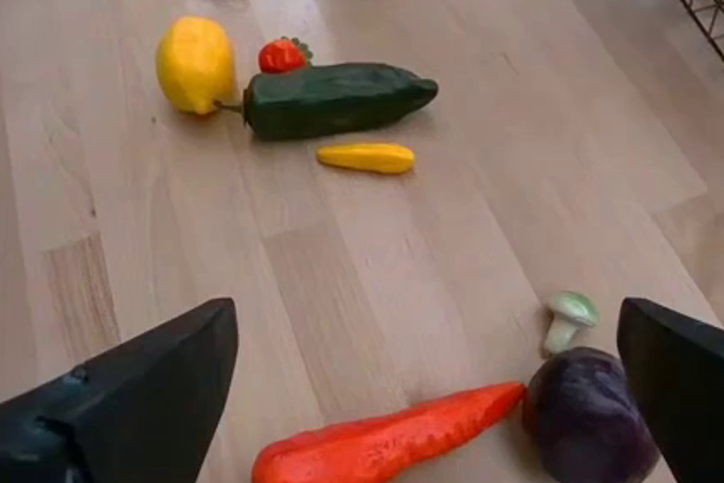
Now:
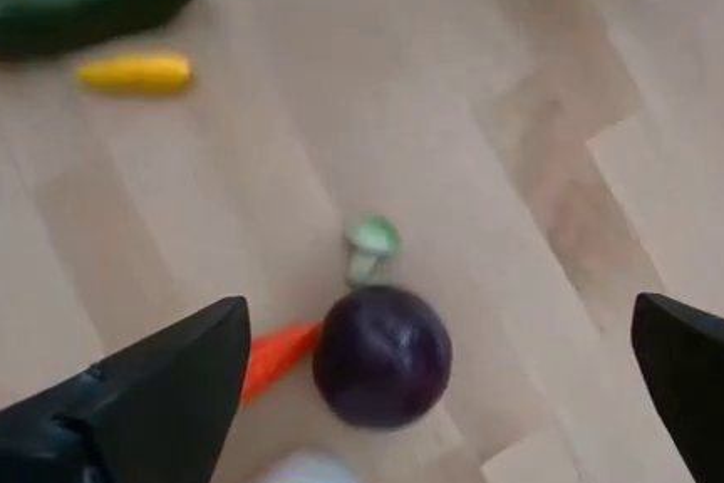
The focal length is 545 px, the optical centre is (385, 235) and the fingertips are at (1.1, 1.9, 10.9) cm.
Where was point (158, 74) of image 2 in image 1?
[387, 161]
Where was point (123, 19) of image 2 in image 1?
[366, 116]
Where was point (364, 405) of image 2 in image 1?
[575, 462]
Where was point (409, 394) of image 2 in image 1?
[619, 451]
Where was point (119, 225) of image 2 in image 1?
[339, 281]
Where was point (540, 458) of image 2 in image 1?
out of view
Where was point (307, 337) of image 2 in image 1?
[511, 395]
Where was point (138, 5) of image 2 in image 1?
[383, 106]
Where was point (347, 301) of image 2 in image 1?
[556, 360]
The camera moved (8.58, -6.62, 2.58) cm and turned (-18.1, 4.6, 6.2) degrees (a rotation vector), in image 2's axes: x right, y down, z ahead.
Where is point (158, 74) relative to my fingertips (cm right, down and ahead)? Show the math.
In image 1: (387, 161)
Lens distortion: small
Without the rotation = (387, 161) rotated by (18.1, -4.6, -6.2) degrees = (322, -26)
Parallax in x = 322 − 158 = 164 px
Pixels from centre = 322 − 385 = -63 px
Depth = (focal length × move right − pixels from centre × move ahead) ÷ parallax = (545 × 8.58 − (-63) × 2.58) ÷ 164 = (4676.1 − (-162.54)) ÷ 164 = 4838.64 ÷ 164 = 29.5 cm
Right of the camera = (x − centre x) × depth ÷ focal length = (158 − 385) × 29.5 ÷ 545 = -12.3 cm
Down from the camera = (y − centre y) × depth ÷ focal length = (74 − 235) × 29.5 ÷ 545 = -8.7 cm
Offset = (right, down, depth) − fingertips = (-12.3, -8.7, 29.5) − (1.1, 1.9, 10.9) = (-13.4, -10.6, 18.6) cm
Is that point where the fingertips would close? no
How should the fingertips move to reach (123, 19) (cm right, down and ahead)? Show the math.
In image 1: (366, 116)
Lens distortion: small
Without the rotation = (366, 116) rotated by (18.1, -4.6, -6.2) degrees = (291, -81)
Parallax in x = 291 − 123 = 168 px
Pixels from centre = 291 − 385 = -94 px
Depth = (focal length × move right − pixels from centre × move ahead) ÷ parallax = (545 × 8.58 − (-94) × 2.58) ÷ 168 = (4676.1 − (-242.52)) ÷ 168 = 4918.62 ÷ 168 = 29.3 cm
Right of the camera ≈ -14.3 cm
Down from the camera ≈ -11.7 cm
Offset = (right, down, depth) − fingertips = (-14.3, -11.7, 29.3) − (1.1, 1.9, 10.9) = (-15.4, -13.6, 18.4) cm
Is that point where the fingertips would close? no
